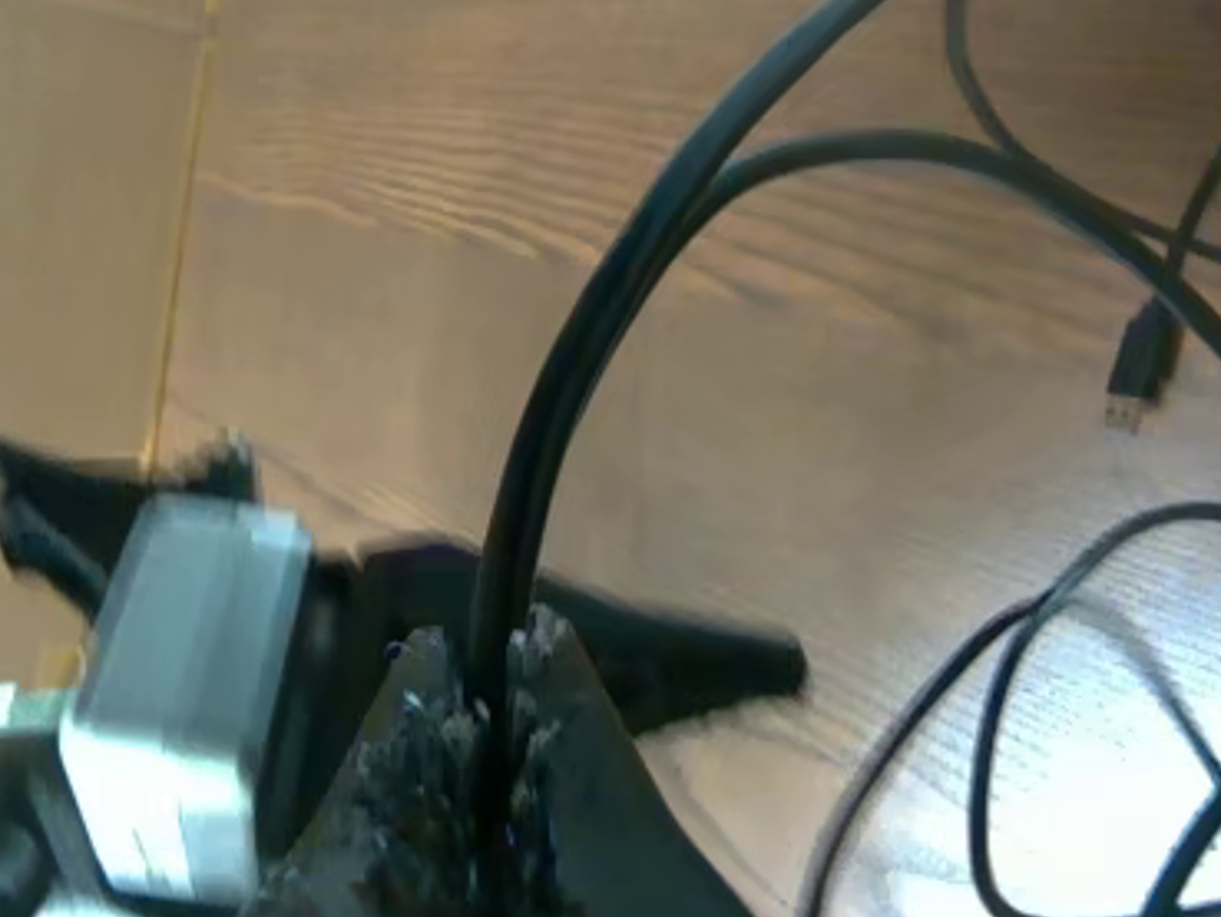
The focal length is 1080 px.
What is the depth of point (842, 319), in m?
0.455
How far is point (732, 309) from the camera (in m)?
0.498
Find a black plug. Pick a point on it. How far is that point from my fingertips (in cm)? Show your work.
Where the fingertips would meet: at (458, 721), depth ≈ 9.5 cm
Black plug: at (1143, 369), depth ≈ 36.5 cm
Forward = object depth − fingertip depth = 36.5 − 9.5 = 27.0 cm
Right of the fingertips ≈ 23.4 cm
Down from the fingertips ≈ -2.0 cm
Distance = √(forward² + right² + down²) = √(27.0² + 23.4² + (-2.0)²) = 35.8 cm
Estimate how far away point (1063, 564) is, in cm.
38.2
